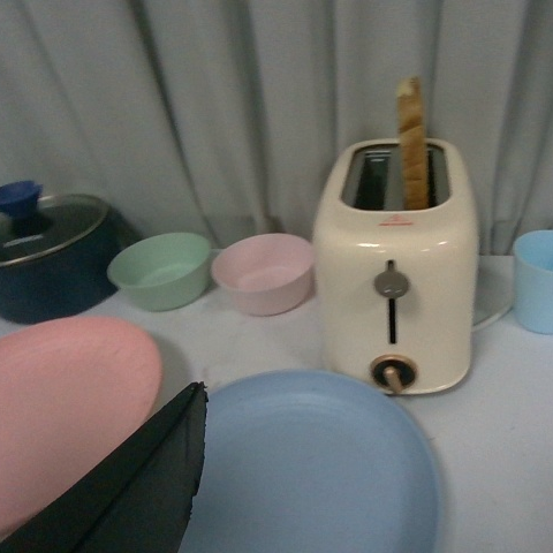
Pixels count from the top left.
Input: Approach-axis distance from fingertips to the toaster seen at 395,267, please. Use cm.
Output: 20.8 centimetres.
Input: To get my fingers lined up with the light blue plate seen at 318,466, which way and how far do I move sideways, in cm?
Output: Left: 2.4 centimetres.
Input: From the camera's perspective on the wrist, up or down to point at the pink plate seen at 62,388?
Output: Down.
Input: Still short of the pink plate seen at 62,388 after the jaws advance 19 centimetres straight ahead? Return a boolean.
Output: True
Input: To get my fingers lined up with the toaster seen at 395,267, which way and how far do I move sideways, in cm?
Output: Right: 3.1 centimetres.
Input: The gripper needs to line up with the pink plate seen at 62,388; what side-to-side move does that take, in cm?
Output: Left: 27.7 centimetres.
